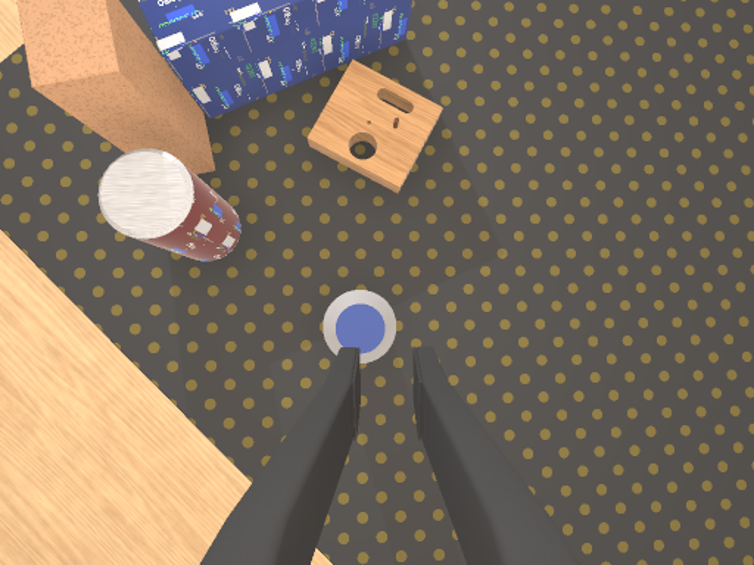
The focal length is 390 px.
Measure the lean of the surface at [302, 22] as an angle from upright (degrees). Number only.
0
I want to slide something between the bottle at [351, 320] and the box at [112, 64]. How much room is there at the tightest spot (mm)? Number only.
188
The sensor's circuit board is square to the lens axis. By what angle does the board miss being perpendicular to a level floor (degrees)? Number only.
84
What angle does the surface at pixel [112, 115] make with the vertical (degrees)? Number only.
0
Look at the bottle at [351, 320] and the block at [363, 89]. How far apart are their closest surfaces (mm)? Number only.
115
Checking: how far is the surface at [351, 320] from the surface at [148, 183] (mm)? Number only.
177
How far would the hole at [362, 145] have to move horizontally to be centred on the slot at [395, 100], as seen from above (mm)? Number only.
58
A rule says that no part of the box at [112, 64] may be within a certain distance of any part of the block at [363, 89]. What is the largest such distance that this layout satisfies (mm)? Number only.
99
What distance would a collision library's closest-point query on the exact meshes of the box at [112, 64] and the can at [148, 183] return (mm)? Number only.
26
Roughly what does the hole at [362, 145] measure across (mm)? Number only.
29
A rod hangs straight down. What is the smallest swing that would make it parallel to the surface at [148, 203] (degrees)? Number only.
90
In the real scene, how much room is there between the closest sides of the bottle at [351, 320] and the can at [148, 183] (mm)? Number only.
120
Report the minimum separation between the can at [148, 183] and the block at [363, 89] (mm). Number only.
101
